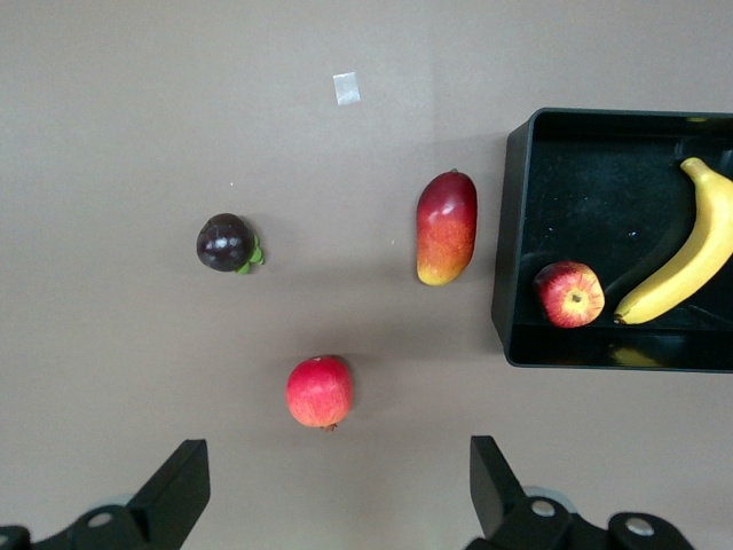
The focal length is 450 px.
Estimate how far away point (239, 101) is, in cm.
47.1
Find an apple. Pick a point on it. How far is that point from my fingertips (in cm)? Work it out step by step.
Where the fingertips would meet: pixel (342, 447), depth ~ 16.4 cm
Apple: pixel (566, 285), depth ~ 45.2 cm
Ahead = object depth - fingertip depth = 45.2 - 16.4 = 28.8 cm
Right of the fingertips ~ 21.1 cm
Down from the fingertips ~ -5.6 cm
Total distance = sqrt(ahead**2 + right**2 + down**2) = sqrt(28.8**2 + 21.1**2 + (-5.6)**2) = 36.1 cm
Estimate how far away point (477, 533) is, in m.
0.592
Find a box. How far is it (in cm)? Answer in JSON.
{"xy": [599, 195], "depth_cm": 49.0}
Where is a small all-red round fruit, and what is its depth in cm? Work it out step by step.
Pixel: (318, 392)
Opposite edges: (312, 426), (326, 355)
Apparent size = sqrt((326 - 312)**2 + (426 - 355)**2) = 72 px
True size ~ 7.9 cm
Distance from the camera = focal length * true size / apparent size = 450 * 7.9 / 72 = 49.4 cm
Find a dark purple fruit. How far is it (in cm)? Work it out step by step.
Pixel: (227, 245)
Opposite edges: (197, 243), (258, 243)
Apparent size = 258 - 197 = 61 px
True size ~ 6.2 cm
Distance from the camera = focal length * true size / apparent size = 450 * 6.2 / 61 = 45.7 cm
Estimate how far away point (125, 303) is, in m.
0.527
